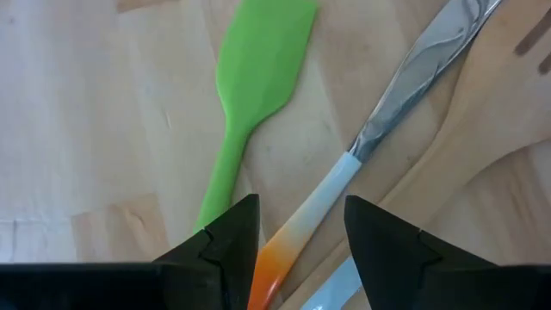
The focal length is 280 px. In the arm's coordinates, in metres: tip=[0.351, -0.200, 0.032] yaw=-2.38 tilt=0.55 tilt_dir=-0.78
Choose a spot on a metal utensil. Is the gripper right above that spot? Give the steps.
Metal utensil: at (339, 176)
Going straight down, the gripper lands at: (300, 207)
Error right in the picture ≈ 0.019 m
Error up in the picture ≈ 0.014 m
Picture right, in the arm's axes = (cos(yaw), sin(yaw)) = (cos(-2.38), sin(-2.38)) = (-0.724, -0.690)
Picture up, in the arm's axes = (-sin(yaw), cos(yaw)) = (0.690, -0.724)
Move = error right × picture right + error up × picture up = 0.019 × (-0.724, -0.690) + 0.014 × (0.690, -0.724) = (-0.004, -0.023) m
Goal = tip + move = (0.351, -0.200) + (-0.004, -0.023) = (0.347, -0.223) m
Distance to move = √((-0.004)² + (-0.023)²) = 0.023 m
Lined up (within 0.02 m)? 0.023 ≥ 0.02, so no
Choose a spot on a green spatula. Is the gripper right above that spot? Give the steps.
Green spatula: at (250, 95)
Going straight down, the gripper lands at: (300, 207)
Error right in the picture ≈ -0.024 m
Error up in the picture ≈ 0.052 m
Picture right, in the arm's axes = (cos(yaw), sin(yaw)) = (cos(-2.38), sin(-2.38)) = (-0.724, -0.690)
Picture up, in the arm's axes = (-sin(yaw), cos(yaw)) = (0.690, -0.724)
Move = error right × picture right + error up × picture up = -0.024 × (-0.724, -0.690) + 0.052 × (0.690, -0.724) = (0.053, -0.021) m
Goal = tip + move = (0.351, -0.200) + (0.053, -0.021) = (0.404, -0.221) m
Distance to move = √(0.053² + (-0.021)²) = 0.057 m
Lined up (within 0.02 m)? 0.057 ≥ 0.02, so no
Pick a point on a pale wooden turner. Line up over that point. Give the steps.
Pale wooden turner: at (482, 155)
Going straight down, the gripper lands at: (300, 207)
Error right in the picture ≈ 0.084 m
Error up in the picture ≈ 0.023 m
Picture right, in the arm's axes = (cos(yaw), sin(yaw)) = (cos(-2.38), sin(-2.38)) = (-0.724, -0.690)
Picture up, in the arm's axes = (-sin(yaw), cos(yaw)) = (0.690, -0.724)
Move = error right × picture right + error up × picture up = 0.084 × (-0.724, -0.690) + 0.023 × (0.690, -0.724) = (-0.045, -0.075) m
Goal = tip + move = (0.351, -0.200) + (-0.045, -0.075) = (0.306, -0.275) m
Distance to move = √((-0.045)² + (-0.075)²) = 0.087 m
Already lined up (within 0.02 m)? 0.087 ≥ 0.02, so no
